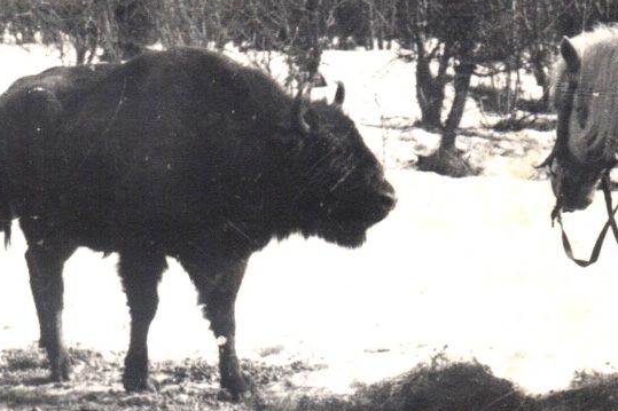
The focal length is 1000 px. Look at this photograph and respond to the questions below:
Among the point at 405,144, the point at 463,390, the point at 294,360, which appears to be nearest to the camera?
the point at 463,390

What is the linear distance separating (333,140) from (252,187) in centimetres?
49

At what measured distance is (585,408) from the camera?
4590 millimetres

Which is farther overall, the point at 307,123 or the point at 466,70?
the point at 466,70

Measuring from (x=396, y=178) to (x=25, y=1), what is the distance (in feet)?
9.75

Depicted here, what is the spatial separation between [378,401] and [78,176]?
82.6 inches

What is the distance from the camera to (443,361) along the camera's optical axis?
4953 millimetres

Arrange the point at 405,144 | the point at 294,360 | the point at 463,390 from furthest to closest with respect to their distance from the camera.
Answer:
the point at 405,144
the point at 294,360
the point at 463,390

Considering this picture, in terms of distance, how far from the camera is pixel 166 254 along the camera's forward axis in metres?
5.45

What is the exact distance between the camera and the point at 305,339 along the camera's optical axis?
5.54 meters

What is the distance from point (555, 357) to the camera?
5169 millimetres

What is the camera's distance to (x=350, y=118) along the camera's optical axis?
535 centimetres

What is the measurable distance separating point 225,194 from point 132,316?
85 centimetres

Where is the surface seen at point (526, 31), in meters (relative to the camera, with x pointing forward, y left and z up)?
(7.02, -1.52, 1.21)

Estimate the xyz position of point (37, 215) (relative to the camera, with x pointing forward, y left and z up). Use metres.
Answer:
(5.88, 1.60, -0.06)

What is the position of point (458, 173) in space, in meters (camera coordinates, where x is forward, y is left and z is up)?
(6.82, -1.01, 0.22)

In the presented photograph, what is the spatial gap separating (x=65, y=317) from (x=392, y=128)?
254 cm

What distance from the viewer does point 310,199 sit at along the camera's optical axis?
5347 mm

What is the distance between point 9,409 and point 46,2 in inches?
134

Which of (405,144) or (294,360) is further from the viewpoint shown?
(405,144)

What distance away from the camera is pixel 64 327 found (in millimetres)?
5943

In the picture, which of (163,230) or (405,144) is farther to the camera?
(405,144)

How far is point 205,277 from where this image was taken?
5375mm
